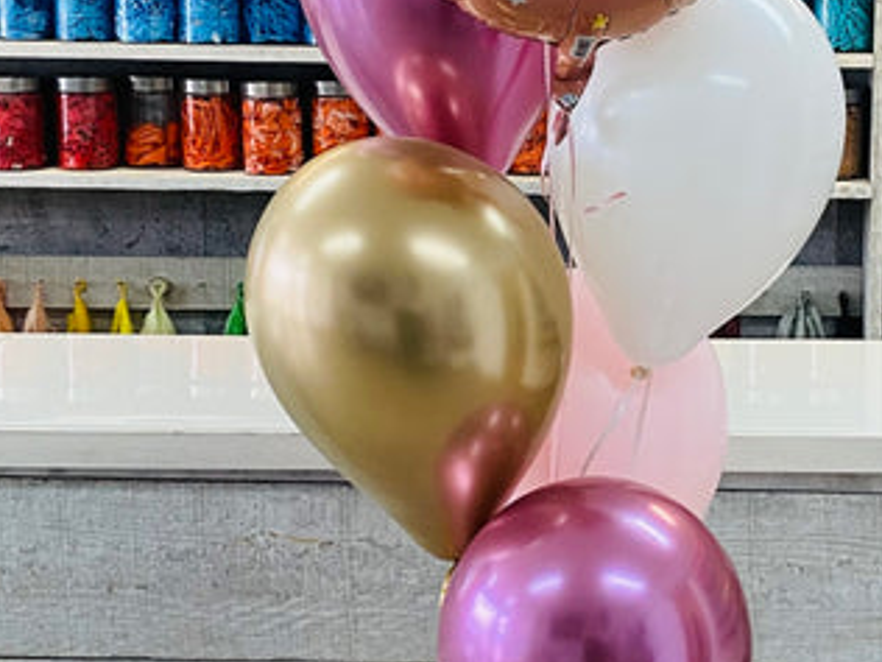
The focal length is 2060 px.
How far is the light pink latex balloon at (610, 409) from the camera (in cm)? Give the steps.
Edges: (577, 271), (519, 493)
Actual size ≈ 17.9 cm
Size in pixels = √((577 - 519)² + (493 - 271)²) = 229 px
Distance = focal length × actual size / size in pixels = 2060 × 17.9 / 229 = 161.0 cm
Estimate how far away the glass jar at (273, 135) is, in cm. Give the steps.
Edges: (271, 79), (274, 179)
Actual size ≈ 17.8 cm
Size in pixels = √((274 - 271)² + (179 - 79)²) = 100 px
Distance = focal length × actual size / size in pixels = 2060 × 17.8 / 100 = 366.7 cm
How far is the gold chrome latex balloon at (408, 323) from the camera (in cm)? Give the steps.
Edges: (432, 144), (432, 558)
Actual size ≈ 28.3 cm
Size in pixels = 558 - 144 = 414 px
Distance = focal length × actual size / size in pixels = 2060 × 28.3 / 414 = 140.8 cm
